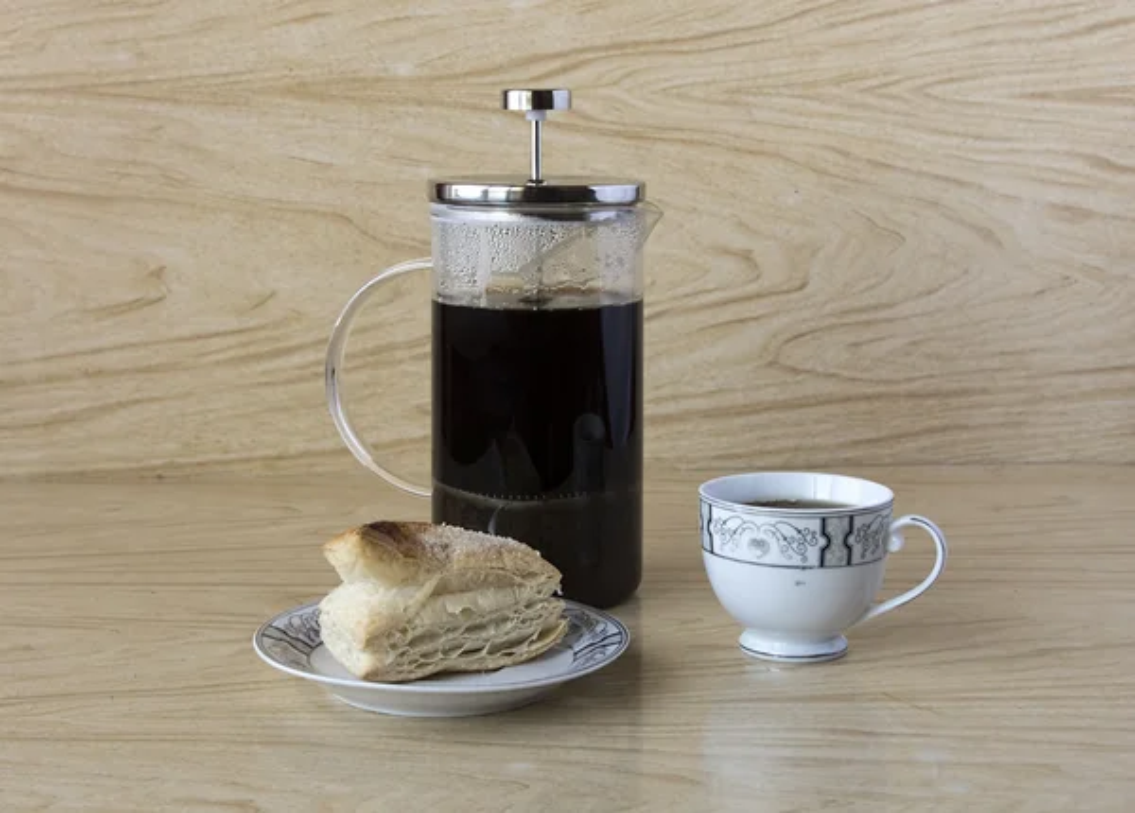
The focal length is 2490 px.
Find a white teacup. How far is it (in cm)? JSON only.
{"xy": [803, 558], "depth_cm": 105.8}
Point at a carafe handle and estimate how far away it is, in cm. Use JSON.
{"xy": [337, 377], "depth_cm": 121.4}
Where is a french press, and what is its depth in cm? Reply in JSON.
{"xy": [534, 363], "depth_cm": 112.1}
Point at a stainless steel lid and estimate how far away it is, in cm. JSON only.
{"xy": [536, 180], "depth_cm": 112.3}
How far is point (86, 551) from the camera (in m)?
1.27
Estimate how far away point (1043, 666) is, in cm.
107.0
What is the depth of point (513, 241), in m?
1.12
